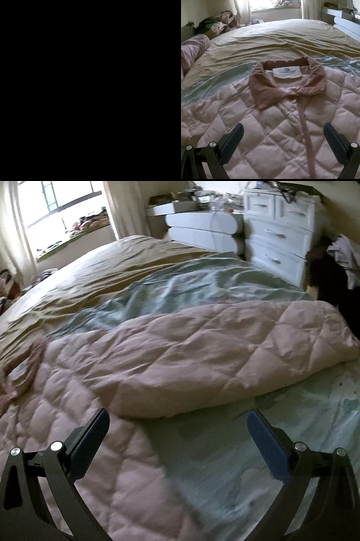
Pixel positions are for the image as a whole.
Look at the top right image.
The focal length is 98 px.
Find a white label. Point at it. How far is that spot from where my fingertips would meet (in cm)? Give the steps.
Where the fingertips would meet: pixel (282, 123), depth ≈ 13.1 cm
White label: pixel (287, 73), depth ≈ 30.8 cm
Ahead = object depth - fingertip depth = 30.8 - 13.1 = 17.7 cm
Right of the fingertips ≈ 1.5 cm
Down from the fingertips ≈ -11.1 cm
Distance = √(ahead² + right² + down²) = √(17.7² + 1.5² + (-11.1)²) = 20.9 cm
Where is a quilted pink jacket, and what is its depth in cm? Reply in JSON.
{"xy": [277, 139], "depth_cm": 18.3}
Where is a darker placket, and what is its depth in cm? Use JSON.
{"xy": [307, 135], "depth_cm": 18.2}
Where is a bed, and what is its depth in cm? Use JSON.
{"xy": [283, 37], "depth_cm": 54.9}
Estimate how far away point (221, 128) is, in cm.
19.7
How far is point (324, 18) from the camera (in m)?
1.729
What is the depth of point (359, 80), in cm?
25.5
